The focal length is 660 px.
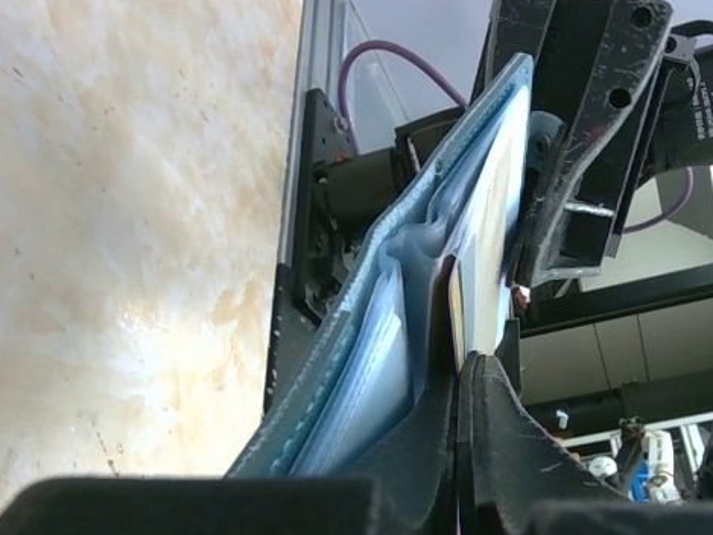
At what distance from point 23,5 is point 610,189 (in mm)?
231

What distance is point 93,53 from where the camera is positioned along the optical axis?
30.2cm

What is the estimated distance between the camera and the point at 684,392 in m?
3.926

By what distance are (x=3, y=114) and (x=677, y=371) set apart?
4.456 m

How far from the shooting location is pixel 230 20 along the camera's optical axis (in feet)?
1.420

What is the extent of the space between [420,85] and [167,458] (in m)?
0.620

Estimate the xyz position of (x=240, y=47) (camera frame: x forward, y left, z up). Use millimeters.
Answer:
(439, 71, 139)

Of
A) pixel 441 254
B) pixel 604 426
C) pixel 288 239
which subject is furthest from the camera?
pixel 604 426

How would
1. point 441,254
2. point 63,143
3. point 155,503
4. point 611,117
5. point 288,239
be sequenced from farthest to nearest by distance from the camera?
point 288,239, point 63,143, point 611,117, point 441,254, point 155,503

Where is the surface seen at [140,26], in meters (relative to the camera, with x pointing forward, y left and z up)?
(0.340, 0.101, 0.116)

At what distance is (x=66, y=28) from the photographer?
290 millimetres

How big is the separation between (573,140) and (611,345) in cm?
434.7

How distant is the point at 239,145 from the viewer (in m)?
0.407

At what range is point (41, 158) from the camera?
0.260 meters

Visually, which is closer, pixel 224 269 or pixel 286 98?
pixel 224 269

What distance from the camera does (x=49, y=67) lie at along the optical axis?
27.6 cm

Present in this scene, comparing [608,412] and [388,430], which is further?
[608,412]

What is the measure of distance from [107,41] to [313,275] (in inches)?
7.17

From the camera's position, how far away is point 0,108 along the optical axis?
24.9 cm

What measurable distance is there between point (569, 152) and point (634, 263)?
4.487 m

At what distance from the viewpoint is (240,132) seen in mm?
411

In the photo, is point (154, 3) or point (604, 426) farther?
point (604, 426)

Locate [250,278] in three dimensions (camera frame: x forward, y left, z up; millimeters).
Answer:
(379, 57, -7)
